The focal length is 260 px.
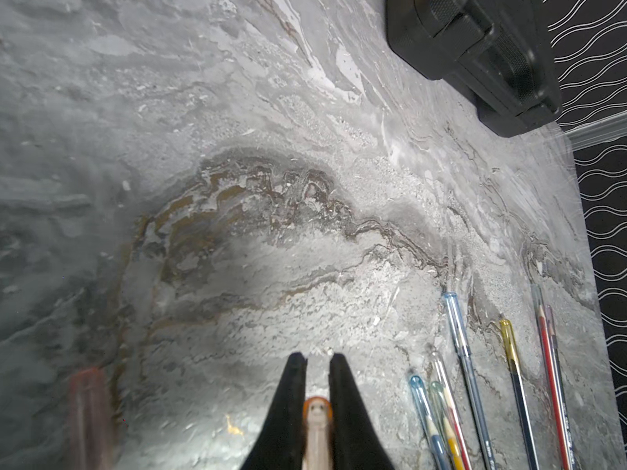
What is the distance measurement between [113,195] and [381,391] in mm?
170

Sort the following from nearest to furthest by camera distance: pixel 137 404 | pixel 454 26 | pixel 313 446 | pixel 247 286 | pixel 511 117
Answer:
pixel 313 446 → pixel 137 404 → pixel 247 286 → pixel 454 26 → pixel 511 117

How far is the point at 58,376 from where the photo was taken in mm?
89

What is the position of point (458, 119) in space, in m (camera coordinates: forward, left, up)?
(0.274, -0.156, 0.117)

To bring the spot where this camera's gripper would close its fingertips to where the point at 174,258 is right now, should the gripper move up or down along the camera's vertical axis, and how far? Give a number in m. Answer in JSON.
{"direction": "up", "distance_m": 0.037}

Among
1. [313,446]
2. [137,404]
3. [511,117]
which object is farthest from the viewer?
[511,117]

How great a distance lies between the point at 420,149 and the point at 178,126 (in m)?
0.189

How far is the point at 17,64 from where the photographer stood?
0.300 feet

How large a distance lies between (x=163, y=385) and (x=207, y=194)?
0.242 feet

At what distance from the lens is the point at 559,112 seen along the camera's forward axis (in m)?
0.281

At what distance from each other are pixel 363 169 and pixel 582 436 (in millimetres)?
451

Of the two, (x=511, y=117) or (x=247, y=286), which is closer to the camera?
(x=247, y=286)

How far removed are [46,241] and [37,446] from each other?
2.32 inches

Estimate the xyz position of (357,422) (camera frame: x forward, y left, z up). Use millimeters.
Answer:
(65, -11, -42)

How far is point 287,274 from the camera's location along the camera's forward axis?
0.456ft

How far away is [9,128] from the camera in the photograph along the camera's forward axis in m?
0.089

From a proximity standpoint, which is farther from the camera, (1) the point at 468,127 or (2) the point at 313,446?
(1) the point at 468,127

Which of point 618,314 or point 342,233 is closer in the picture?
point 342,233

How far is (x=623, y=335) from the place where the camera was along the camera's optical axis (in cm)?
49.3

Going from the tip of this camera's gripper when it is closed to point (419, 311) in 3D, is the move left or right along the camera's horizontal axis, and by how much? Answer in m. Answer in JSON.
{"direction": "right", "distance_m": 0.076}

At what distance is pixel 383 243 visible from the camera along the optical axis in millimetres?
183

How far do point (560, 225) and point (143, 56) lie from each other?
578 millimetres

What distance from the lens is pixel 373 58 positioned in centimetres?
20.5

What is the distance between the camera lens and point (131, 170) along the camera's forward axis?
106mm

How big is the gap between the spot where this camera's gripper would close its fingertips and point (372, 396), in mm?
83

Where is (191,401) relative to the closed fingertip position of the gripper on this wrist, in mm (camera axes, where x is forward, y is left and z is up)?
(11, 51, -16)

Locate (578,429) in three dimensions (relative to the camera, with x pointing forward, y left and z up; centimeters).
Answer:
(33.8, -33.9, -23.2)
